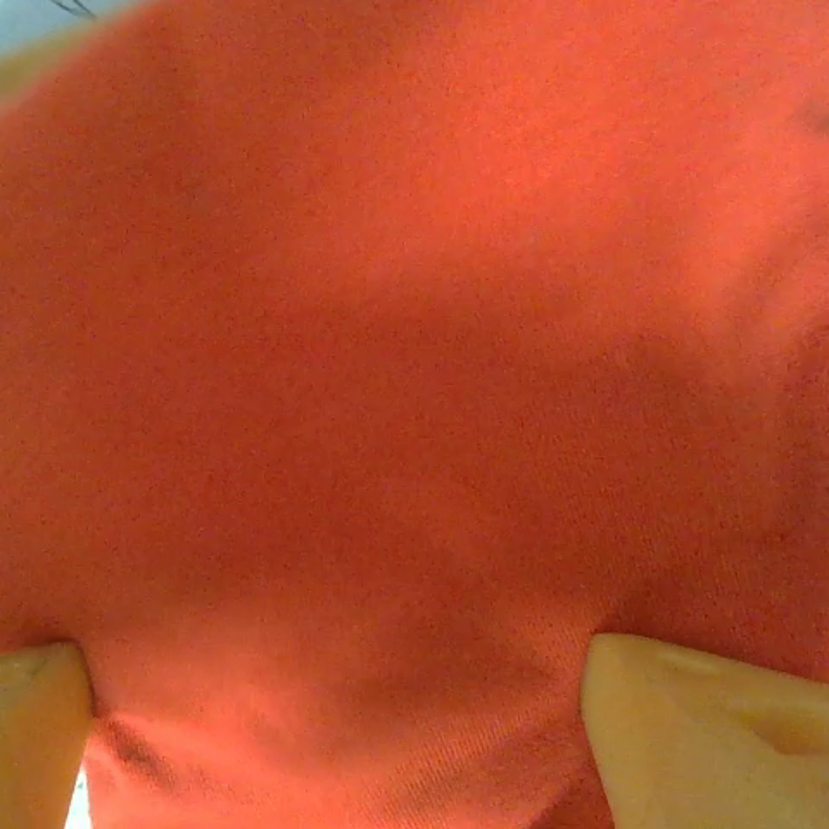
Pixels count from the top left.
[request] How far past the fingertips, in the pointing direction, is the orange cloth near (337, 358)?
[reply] 2.5 cm
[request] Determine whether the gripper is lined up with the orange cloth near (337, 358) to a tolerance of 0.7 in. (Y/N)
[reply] N
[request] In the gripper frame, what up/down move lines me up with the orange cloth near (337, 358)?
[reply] 3.7 cm up
